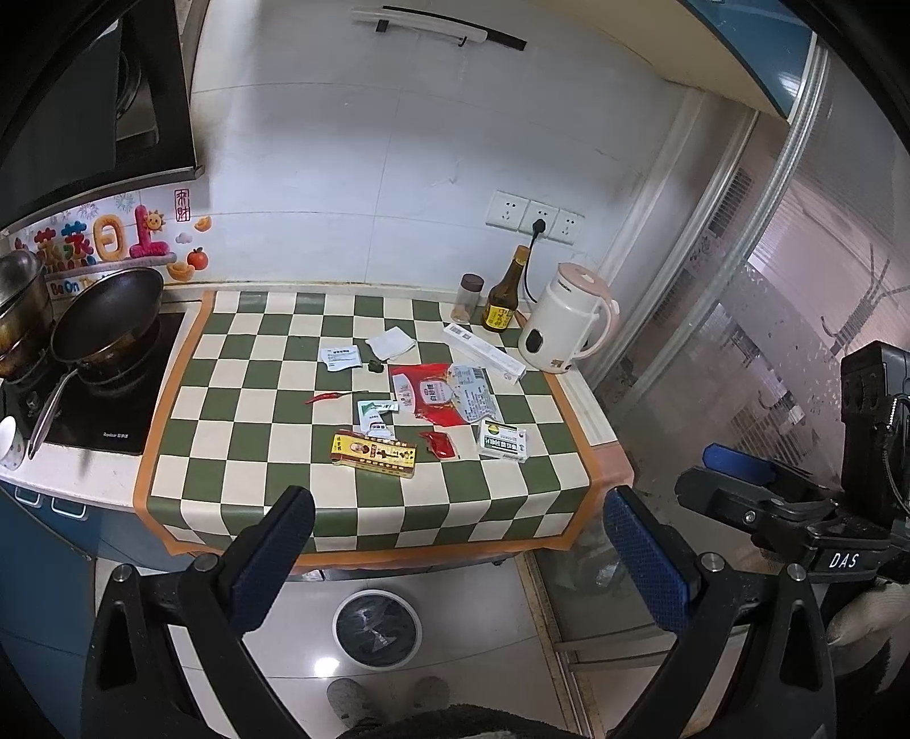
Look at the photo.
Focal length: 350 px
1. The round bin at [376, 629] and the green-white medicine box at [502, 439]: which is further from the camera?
The round bin.
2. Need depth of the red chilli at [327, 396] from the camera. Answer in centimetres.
63.3 centimetres.
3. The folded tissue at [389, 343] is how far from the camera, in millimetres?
778 millimetres.
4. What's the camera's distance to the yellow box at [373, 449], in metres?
0.571 metres.
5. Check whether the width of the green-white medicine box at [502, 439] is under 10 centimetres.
Yes.
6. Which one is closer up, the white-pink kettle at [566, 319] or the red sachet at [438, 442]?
The red sachet.
